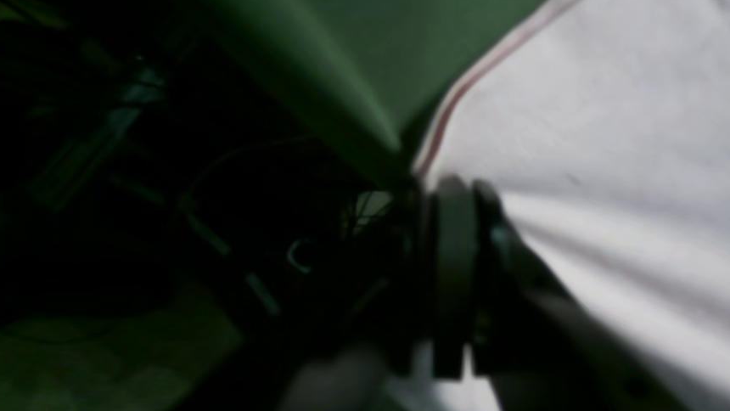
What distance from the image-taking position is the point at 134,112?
0.860m

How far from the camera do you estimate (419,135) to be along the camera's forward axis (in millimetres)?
117

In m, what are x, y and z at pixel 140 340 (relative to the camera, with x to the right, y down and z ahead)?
(-0.408, 0.251, 0.907)

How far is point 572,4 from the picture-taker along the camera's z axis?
117 mm

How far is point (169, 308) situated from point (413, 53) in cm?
90.0

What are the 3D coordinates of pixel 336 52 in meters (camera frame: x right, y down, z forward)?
(-0.006, -0.036, 0.116)

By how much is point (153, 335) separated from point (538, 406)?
0.956 metres

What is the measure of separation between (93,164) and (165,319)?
29.7 centimetres

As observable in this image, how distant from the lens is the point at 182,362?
89.9cm

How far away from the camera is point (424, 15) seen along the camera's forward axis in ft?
0.377

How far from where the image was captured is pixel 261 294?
850mm

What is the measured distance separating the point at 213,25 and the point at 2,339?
1.046 meters

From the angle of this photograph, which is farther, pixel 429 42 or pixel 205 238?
pixel 205 238

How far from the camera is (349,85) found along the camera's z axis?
11.6 centimetres

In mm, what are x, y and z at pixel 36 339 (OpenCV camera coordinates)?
(-589, 247, 916)

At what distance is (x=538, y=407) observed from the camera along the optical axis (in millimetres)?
69

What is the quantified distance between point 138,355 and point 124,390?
0.070m

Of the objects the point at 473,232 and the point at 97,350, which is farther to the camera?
the point at 97,350

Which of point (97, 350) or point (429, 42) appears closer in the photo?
point (429, 42)

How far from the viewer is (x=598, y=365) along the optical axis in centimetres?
5.7

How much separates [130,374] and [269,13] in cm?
95.9
